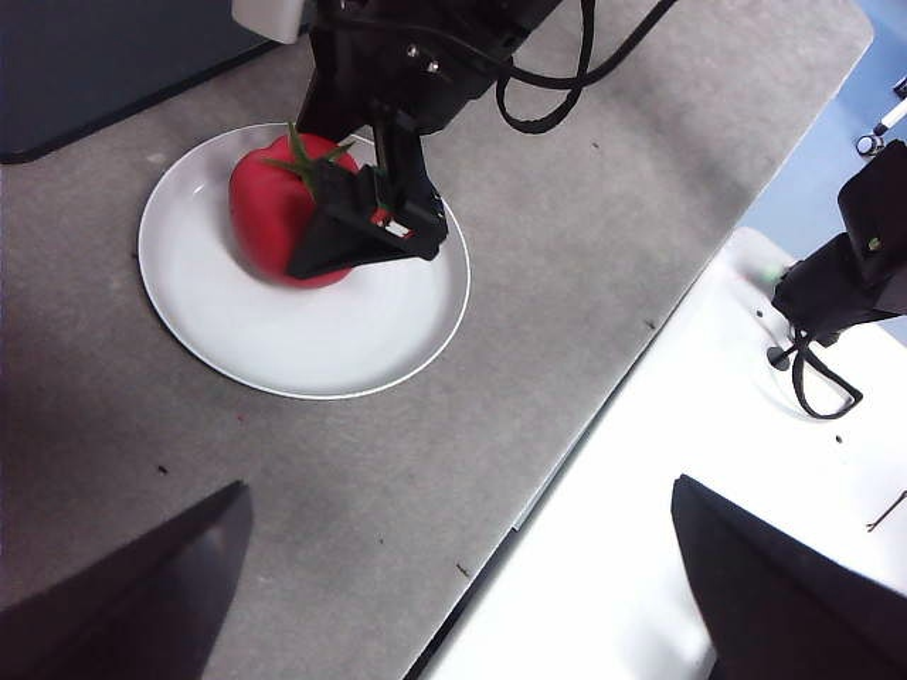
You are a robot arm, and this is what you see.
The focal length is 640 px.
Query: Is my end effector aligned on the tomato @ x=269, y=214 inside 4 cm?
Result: No.
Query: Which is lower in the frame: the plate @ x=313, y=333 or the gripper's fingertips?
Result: The gripper's fingertips are lower in the frame.
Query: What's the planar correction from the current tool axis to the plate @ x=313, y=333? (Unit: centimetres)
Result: You'd move 8.7 cm left and 5.4 cm down.
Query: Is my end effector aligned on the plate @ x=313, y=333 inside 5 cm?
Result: No.
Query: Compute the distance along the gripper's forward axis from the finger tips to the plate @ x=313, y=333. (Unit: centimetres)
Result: 24.2 cm along the approach axis.
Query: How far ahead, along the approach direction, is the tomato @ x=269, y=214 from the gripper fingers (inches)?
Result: 8.8 in or so.
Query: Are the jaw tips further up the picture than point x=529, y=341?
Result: No.
